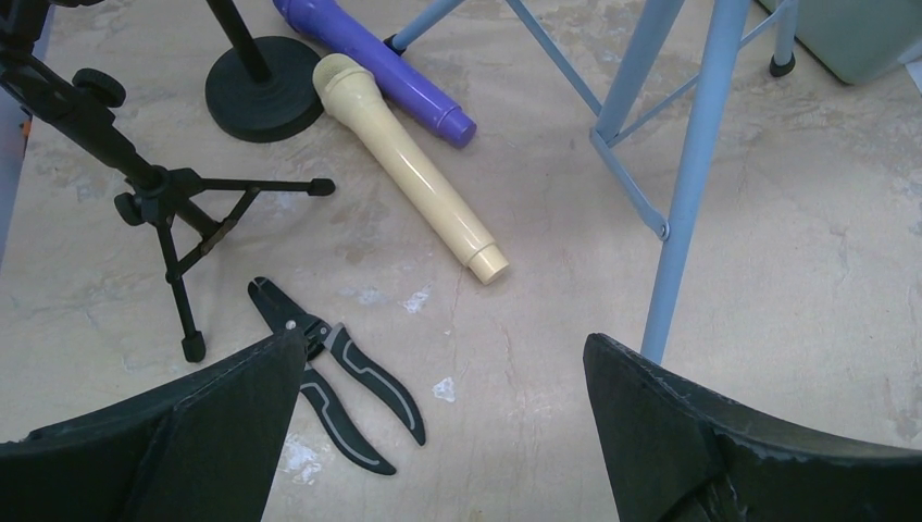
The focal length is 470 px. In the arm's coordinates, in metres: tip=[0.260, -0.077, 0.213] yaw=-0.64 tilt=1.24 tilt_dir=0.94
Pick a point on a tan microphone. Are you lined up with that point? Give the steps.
Tan microphone: at (344, 81)
Where the gripper would land if lowered straight down: (458, 407)
Error right in the picture ≈ -0.094 m
Error up in the picture ≈ 0.249 m
Picture right, in the arm's axes = (cos(yaw), sin(yaw)) = (cos(-0.64), sin(-0.64)) = (0.802, -0.597)
Picture up, in the arm's axes = (-sin(yaw), cos(yaw)) = (0.597, 0.802)
Move = error right * picture right + error up * picture up = -0.094 * (0.802, -0.597) + 0.249 * (0.597, 0.802) = (0.073, 0.256) m
New position = tip + move = (0.260, -0.077) + (0.073, 0.256) = (0.333, 0.179) m
Length of the move = sqrt(0.073^2 + 0.256^2) = 0.266 m
Lined up (within 0.02 m)? 0.266 >= 0.02, so no
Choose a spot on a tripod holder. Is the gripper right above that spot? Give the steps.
Tripod holder: at (69, 106)
Where the gripper would land if lowered straight down: (458, 407)
Error right in the picture ≈ -0.181 m
Error up in the picture ≈ 0.118 m
Picture right, in the arm's axes = (cos(yaw), sin(yaw)) = (cos(-0.64), sin(-0.64)) = (0.802, -0.597)
Picture up, in the arm's axes = (-sin(yaw), cos(yaw)) = (0.597, 0.802)
Move = error right * picture right + error up * picture up = -0.181 * (0.802, -0.597) + 0.118 * (0.597, 0.802) = (-0.075, 0.203) m
New position = tip + move = (0.260, -0.077) + (-0.075, 0.203) = (0.185, 0.126) m
Length of the move = sqrt((-0.075)^2 + 0.203^2) = 0.216 m
Lined up (within 0.02 m)? 0.216 >= 0.02, so no
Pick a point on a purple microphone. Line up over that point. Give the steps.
Purple microphone: at (388, 67)
Where the gripper would land if lowered straight down: (458, 407)
Error right in the picture ≈ -0.062 m
Error up in the picture ≈ 0.276 m
Picture right, in the arm's axes = (cos(yaw), sin(yaw)) = (cos(-0.64), sin(-0.64)) = (0.802, -0.597)
Picture up, in the arm's axes = (-sin(yaw), cos(yaw)) = (0.597, 0.802)
Move = error right * picture right + error up * picture up = -0.062 * (0.802, -0.597) + 0.276 * (0.597, 0.802) = (0.115, 0.258) m
New position = tip + move = (0.260, -0.077) + (0.115, 0.258) = (0.375, 0.181) m
Length of the move = sqrt(0.115^2 + 0.258^2) = 0.282 m
Already lined up (within 0.02 m)? 0.282 >= 0.02, so no
